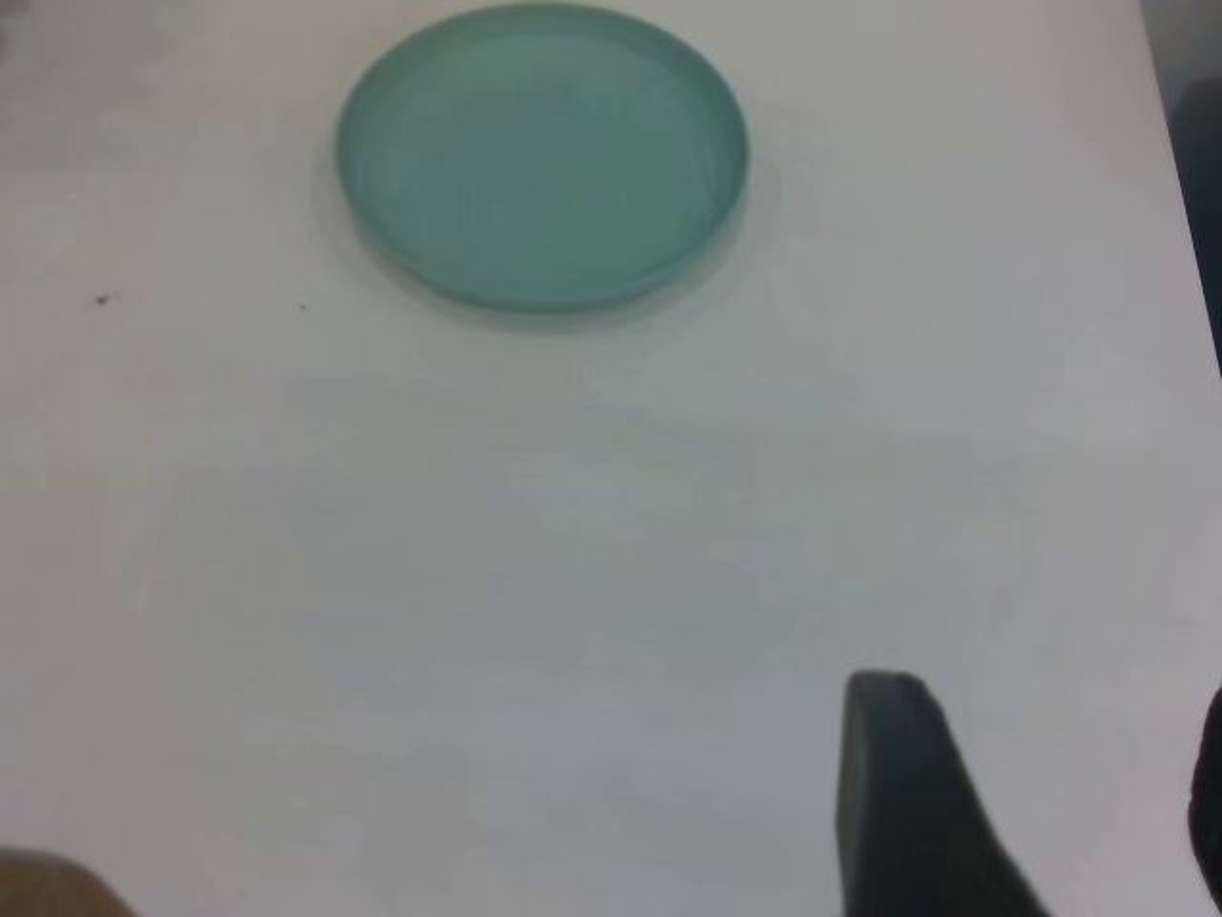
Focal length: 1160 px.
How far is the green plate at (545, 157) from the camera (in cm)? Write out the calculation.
True size ≈ 20.1 cm
Opposite edges: (338, 158), (747, 158)
Size in pixels = 747 - 338 = 409 px
Distance = focal length * true size / size in pixels = 1160 * 20.1 / 409 = 57.0 cm
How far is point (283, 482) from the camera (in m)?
0.495
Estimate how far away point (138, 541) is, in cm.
47.9
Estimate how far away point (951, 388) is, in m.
0.528
